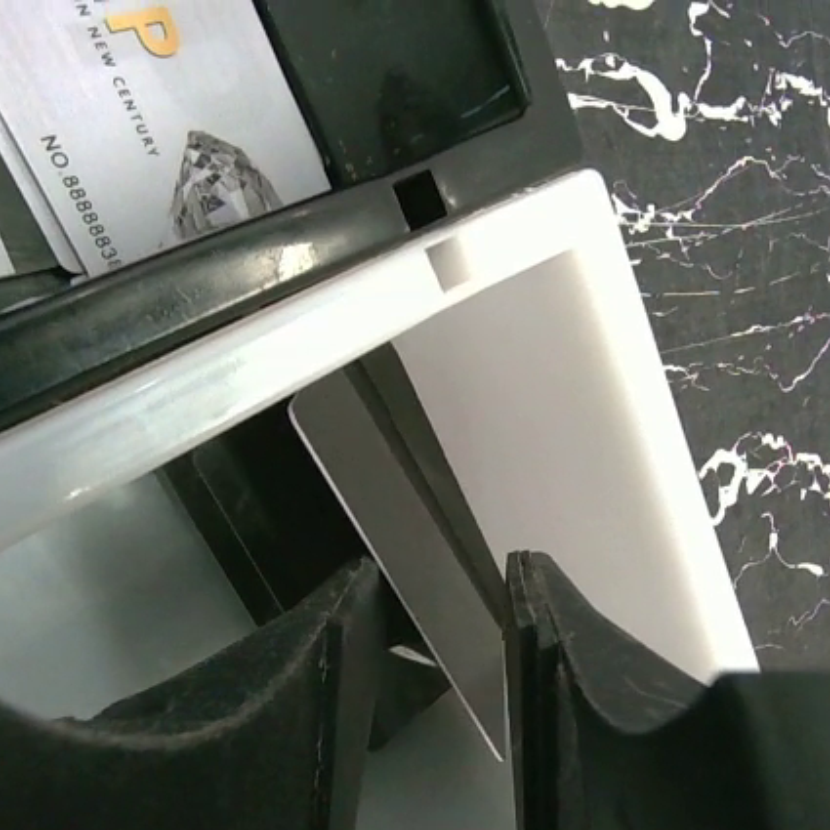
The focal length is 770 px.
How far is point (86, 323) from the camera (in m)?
0.09
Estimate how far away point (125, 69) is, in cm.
14.2
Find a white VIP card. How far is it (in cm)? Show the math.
Pixel: (157, 125)
Edge pixels: (16, 145), (264, 35)
Size in pixels = sqrt((264 - 16)^2 + (145 - 35)^2) = 271 px
Physical size: about 5.3 cm
Depth = focal length * physical size / size in pixels = 770 * 5.3 / 271 = 15.1 cm
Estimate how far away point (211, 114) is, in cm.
15.1
